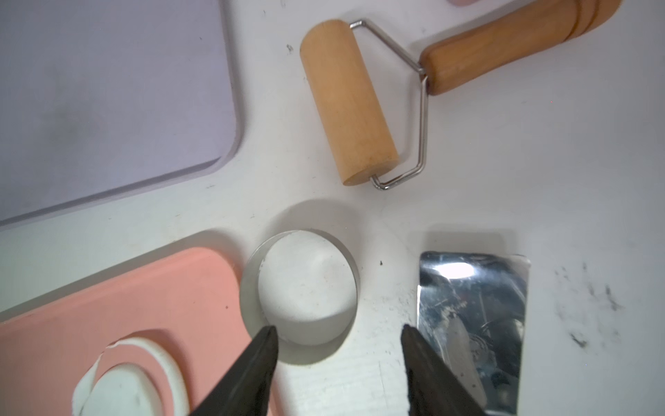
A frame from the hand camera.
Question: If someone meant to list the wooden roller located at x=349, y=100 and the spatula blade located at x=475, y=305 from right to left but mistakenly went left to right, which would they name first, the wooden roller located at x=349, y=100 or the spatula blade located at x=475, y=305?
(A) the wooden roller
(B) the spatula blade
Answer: (A) the wooden roller

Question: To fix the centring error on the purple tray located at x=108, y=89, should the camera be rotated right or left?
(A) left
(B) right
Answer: (A) left

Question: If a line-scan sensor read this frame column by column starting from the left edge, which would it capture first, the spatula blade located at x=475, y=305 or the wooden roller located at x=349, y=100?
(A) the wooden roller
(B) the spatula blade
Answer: (A) the wooden roller

